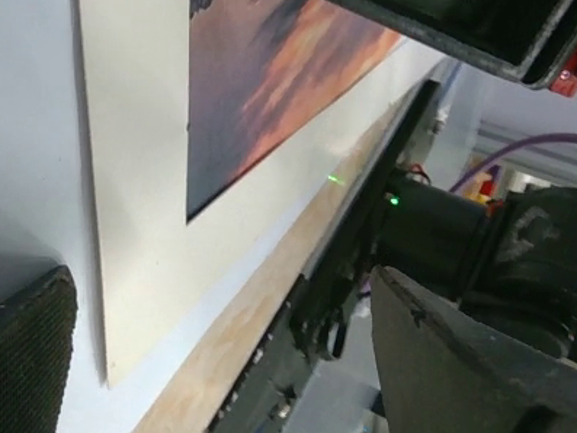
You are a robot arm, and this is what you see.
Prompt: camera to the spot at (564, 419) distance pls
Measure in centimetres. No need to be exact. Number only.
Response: 7

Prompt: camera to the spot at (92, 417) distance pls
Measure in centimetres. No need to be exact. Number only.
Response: 18

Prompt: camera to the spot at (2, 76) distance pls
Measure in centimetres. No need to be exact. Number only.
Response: 11

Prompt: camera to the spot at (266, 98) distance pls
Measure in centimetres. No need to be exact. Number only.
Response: 21

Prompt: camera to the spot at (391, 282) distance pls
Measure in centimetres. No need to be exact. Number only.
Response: 14

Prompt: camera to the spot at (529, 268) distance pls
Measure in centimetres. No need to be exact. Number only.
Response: 33

